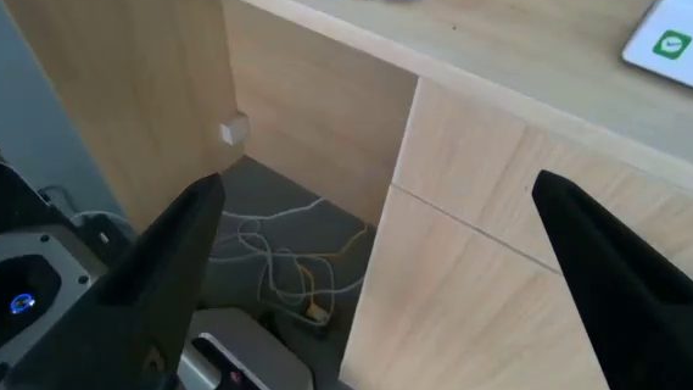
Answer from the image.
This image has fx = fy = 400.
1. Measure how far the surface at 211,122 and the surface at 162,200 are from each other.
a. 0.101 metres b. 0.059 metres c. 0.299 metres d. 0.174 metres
c
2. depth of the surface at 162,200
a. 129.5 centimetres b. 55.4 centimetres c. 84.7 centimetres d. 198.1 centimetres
a
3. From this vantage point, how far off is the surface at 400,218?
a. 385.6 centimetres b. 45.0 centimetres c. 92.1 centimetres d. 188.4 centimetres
b
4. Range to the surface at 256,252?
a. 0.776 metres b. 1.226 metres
b
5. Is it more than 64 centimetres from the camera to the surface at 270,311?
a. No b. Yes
b
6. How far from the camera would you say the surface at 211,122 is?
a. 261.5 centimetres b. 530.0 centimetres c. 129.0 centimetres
c
